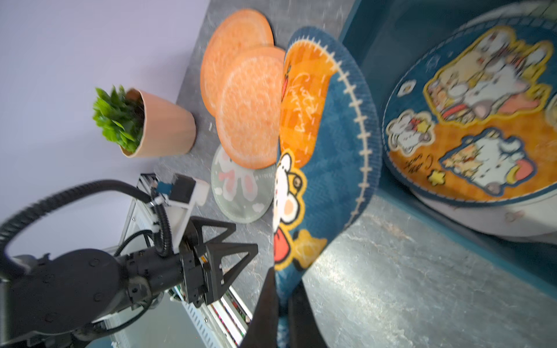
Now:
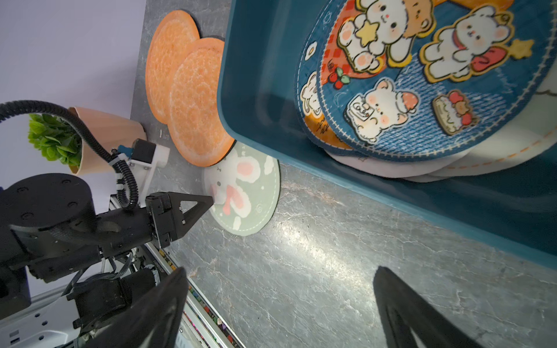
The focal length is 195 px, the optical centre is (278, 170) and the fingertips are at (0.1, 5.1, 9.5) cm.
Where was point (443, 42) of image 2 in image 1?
out of view
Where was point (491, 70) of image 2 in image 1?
out of view
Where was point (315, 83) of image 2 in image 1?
[408, 121]
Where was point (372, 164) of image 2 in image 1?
[465, 214]
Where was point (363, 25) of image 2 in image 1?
[478, 79]
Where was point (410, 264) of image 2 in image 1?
[478, 310]
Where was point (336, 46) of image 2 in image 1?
[441, 92]
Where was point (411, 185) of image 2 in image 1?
[502, 242]
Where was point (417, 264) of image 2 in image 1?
[486, 312]
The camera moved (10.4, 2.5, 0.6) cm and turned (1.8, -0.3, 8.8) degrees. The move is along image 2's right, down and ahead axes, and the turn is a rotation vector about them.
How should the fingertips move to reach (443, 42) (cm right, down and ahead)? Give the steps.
Same point in image 1: out of view, so can't triangulate
Depth ≈ 16.2 cm
Right of the camera ≈ 13.7 cm
Down from the camera ≈ -10.0 cm
From the fingertips = (right, down, depth) - fingertips = (13.7, -10.0, 16.2) - (0.1, 5.1, 9.5) = (13.6, -15.1, 6.7) cm
Between the fingers? no
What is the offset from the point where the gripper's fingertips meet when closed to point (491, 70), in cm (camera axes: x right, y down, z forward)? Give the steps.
Same point in image 1: out of view, so can't triangulate
Depth ≈ 15.0 cm
Right of the camera ≈ 16.5 cm
Down from the camera ≈ -7.2 cm
From the fingertips = (right, down, depth) - fingertips = (16.5, -7.2, 15.0) - (0.1, 5.1, 9.5) = (16.4, -12.3, 5.5) cm
Between the fingers? no
